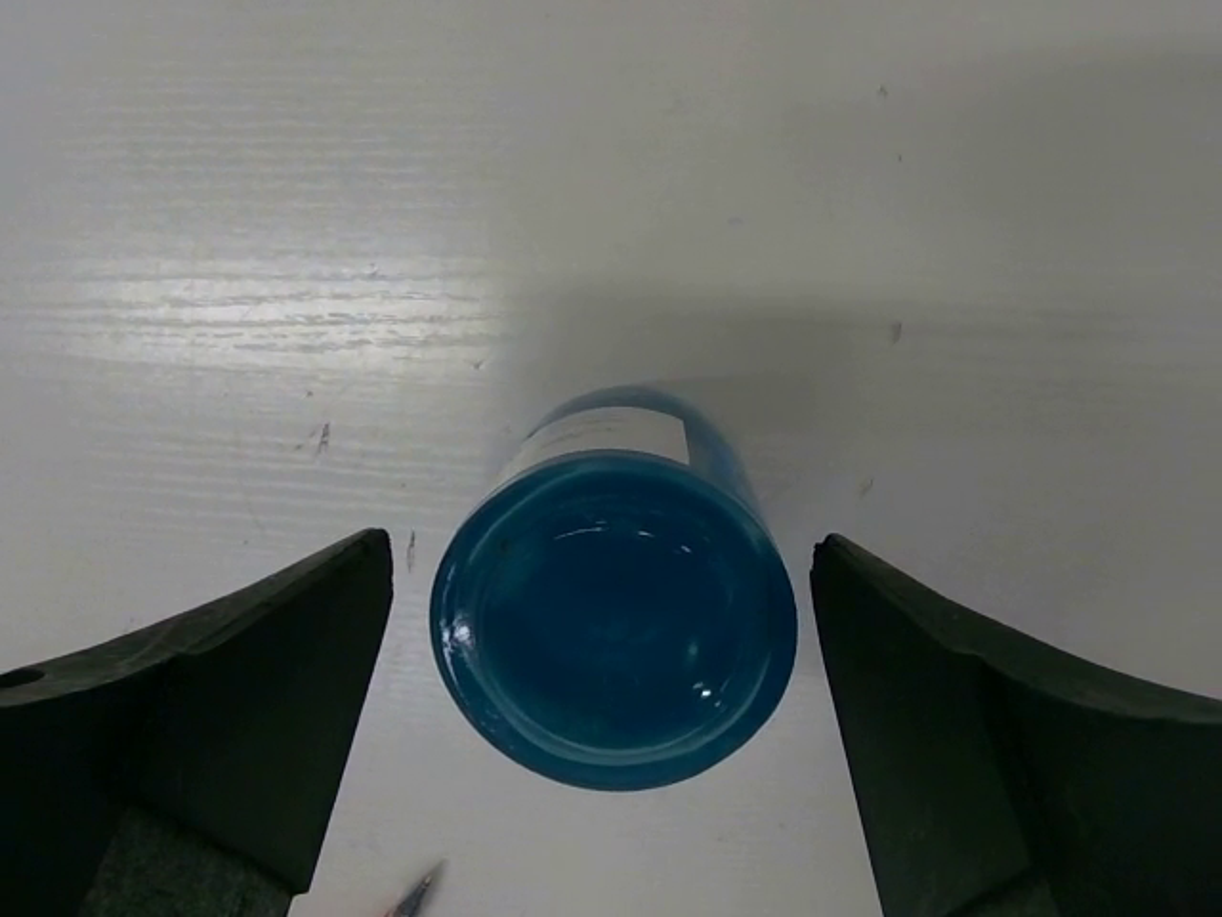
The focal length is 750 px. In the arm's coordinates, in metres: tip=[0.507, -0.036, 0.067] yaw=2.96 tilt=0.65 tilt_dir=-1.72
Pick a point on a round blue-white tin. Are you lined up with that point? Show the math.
Round blue-white tin: at (611, 616)
Going straight down, the gripper lands at: (598, 549)
Offset right in the picture ≈ 0.004 m
Offset up in the picture ≈ -0.004 m
Picture right, in the arm's axes = (cos(yaw), sin(yaw)) = (cos(2.96), sin(2.96)) = (-0.984, 0.181)
Picture up, in the arm's axes = (-sin(yaw), cos(yaw)) = (-0.181, -0.984)
Move = offset right * picture right + offset up * picture up = 0.004 * (-0.984, 0.181) + (-0.004) * (-0.181, -0.984) = (-0.003, 0.005) m
Target = tip + move = (0.507, -0.036) + (-0.003, 0.005) = (0.504, -0.031) m
Length of the move = sqrt((-0.003)^2 + 0.005^2) = 0.006 m
Lined up (within 0.02 m)? 0.006 < 0.02, so yes
